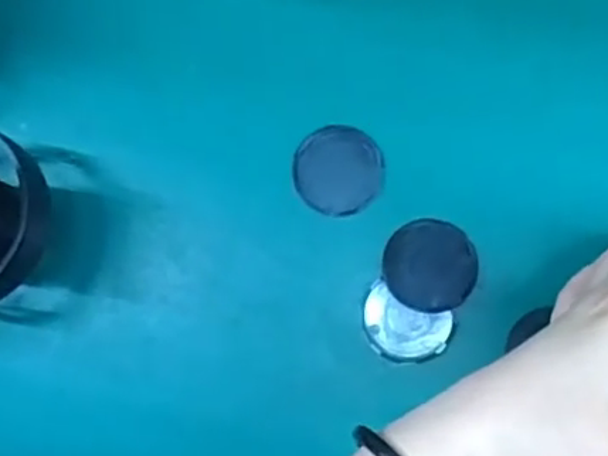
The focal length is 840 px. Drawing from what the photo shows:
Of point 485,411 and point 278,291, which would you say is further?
point 278,291

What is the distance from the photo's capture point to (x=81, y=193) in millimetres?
502

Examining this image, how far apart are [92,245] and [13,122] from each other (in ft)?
0.300

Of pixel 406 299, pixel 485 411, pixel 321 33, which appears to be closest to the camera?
pixel 485 411

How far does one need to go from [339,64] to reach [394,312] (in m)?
0.150

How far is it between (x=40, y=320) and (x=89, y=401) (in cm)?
5.9

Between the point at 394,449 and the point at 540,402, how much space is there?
52mm

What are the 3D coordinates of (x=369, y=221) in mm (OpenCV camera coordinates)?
(37, -4, 470)

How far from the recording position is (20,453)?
1.579ft

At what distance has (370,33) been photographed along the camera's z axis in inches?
19.34

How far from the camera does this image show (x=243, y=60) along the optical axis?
1.658ft

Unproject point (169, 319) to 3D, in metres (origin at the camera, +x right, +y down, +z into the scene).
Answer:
(-0.076, 0.052, 0.481)

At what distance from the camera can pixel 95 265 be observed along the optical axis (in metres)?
0.495

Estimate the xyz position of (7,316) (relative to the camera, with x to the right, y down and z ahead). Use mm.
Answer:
(-174, 52, 501)

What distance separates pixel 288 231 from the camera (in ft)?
1.570

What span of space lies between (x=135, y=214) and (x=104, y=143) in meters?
0.049

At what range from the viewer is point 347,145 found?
474 mm

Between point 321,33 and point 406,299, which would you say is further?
point 321,33

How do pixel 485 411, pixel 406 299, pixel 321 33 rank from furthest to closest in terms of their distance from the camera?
pixel 321 33 > pixel 406 299 > pixel 485 411

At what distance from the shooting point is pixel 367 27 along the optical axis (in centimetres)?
49.3

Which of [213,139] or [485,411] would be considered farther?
[213,139]

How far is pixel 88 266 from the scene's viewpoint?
0.496m

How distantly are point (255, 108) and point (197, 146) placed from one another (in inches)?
1.63
